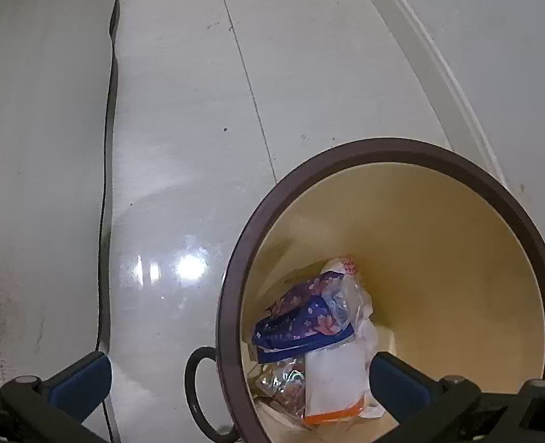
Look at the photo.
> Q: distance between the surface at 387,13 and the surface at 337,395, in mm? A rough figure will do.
around 690 millimetres
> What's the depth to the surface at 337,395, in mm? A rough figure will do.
around 359 millimetres
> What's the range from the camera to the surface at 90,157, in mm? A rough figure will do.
around 418 millimetres
